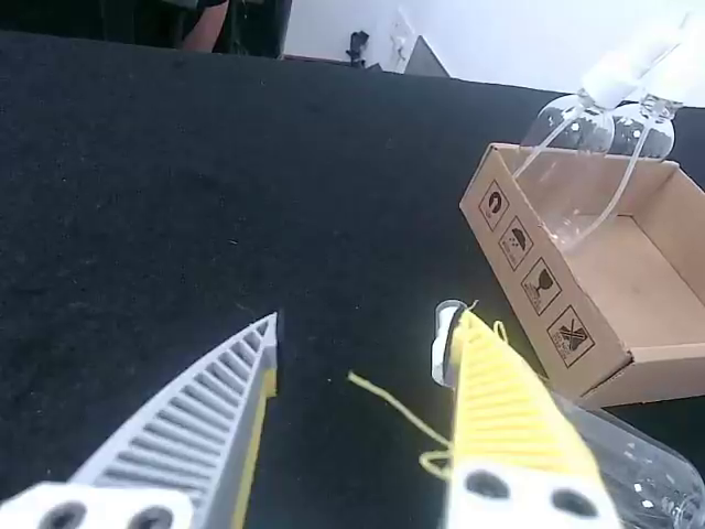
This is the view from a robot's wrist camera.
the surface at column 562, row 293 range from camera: 253mm
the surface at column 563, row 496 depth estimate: 76mm
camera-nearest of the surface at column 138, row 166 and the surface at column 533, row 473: The surface at column 533, row 473
